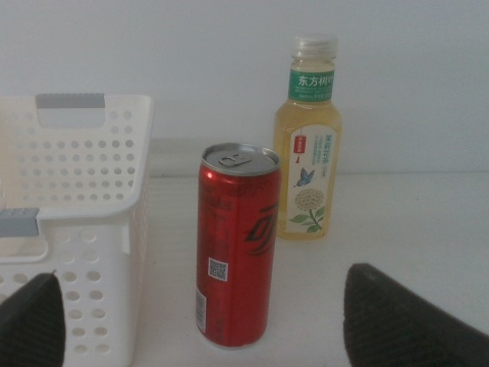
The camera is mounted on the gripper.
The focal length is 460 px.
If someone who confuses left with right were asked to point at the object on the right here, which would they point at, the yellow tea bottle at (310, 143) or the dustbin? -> the dustbin
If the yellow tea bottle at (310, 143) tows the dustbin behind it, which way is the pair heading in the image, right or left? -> right
